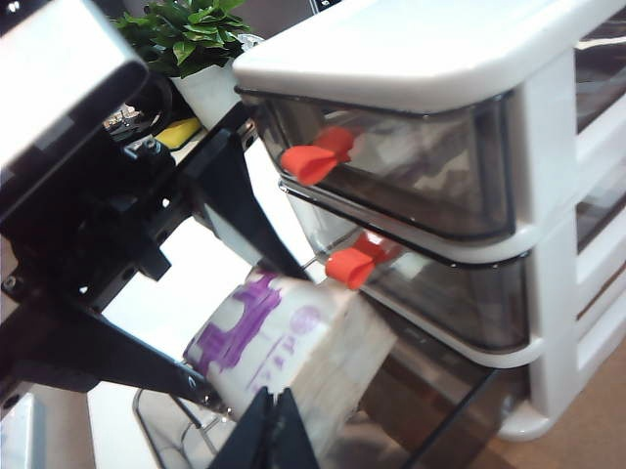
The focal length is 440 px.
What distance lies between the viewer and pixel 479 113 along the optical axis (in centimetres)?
10.6

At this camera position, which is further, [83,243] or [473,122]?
[83,243]

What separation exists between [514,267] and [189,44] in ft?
2.650

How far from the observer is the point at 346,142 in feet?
0.496

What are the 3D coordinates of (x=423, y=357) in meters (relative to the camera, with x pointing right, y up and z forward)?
(0.054, -0.064, 0.230)

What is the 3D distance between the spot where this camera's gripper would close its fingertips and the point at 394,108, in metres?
0.078

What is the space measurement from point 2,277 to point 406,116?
0.506 ft

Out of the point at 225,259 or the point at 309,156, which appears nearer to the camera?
the point at 309,156

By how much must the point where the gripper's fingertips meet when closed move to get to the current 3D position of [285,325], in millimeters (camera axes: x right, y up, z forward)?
(-4, 2, 71)

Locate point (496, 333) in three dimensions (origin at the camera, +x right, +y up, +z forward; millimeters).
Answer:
(60, -34, 151)

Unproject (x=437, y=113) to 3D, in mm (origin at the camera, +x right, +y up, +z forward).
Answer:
(29, 29, 108)

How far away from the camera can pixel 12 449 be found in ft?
1.307

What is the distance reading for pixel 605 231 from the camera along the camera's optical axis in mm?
170

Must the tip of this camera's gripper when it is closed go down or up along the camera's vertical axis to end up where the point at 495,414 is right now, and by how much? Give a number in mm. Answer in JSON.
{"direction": "down", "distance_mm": 39}

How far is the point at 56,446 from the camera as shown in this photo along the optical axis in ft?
1.278

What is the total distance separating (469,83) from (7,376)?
16.8 cm

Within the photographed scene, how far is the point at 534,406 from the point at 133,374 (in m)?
0.159

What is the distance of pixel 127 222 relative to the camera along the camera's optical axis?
183 mm

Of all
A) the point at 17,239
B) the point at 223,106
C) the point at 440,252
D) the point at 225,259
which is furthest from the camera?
the point at 223,106

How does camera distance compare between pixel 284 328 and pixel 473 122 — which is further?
pixel 284 328

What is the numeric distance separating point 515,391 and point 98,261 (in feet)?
0.590

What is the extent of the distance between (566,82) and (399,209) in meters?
0.061

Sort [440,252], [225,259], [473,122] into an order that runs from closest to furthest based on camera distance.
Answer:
[473,122]
[440,252]
[225,259]

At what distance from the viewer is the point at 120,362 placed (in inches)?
6.44

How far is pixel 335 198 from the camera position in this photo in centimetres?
18.2

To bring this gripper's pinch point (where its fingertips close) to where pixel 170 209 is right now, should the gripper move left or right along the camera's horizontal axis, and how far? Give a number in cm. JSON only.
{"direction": "left", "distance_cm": 5.4}

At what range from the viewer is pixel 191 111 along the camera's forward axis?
3.317 feet
